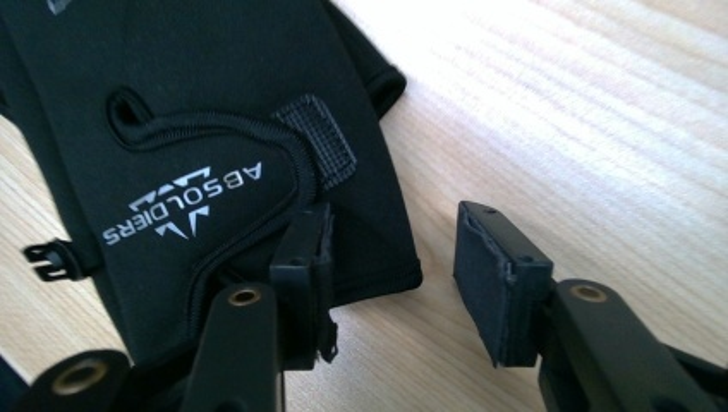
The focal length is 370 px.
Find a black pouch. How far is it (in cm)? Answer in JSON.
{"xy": [193, 107], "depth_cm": 9.6}
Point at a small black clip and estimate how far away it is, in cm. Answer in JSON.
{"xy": [54, 253], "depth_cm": 10.3}
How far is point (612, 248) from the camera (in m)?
0.106
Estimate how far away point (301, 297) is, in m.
0.068
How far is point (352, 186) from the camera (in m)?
0.097
